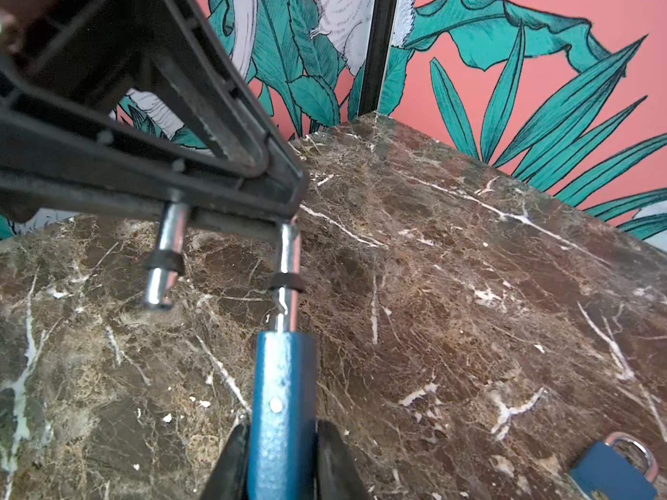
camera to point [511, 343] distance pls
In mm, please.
346 millimetres
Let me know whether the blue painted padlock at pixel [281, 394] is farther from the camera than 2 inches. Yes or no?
yes
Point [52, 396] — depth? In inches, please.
9.5 inches
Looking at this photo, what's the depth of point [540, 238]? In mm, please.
465 millimetres
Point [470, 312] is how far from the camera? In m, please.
0.367 metres
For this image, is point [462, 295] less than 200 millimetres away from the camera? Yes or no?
no
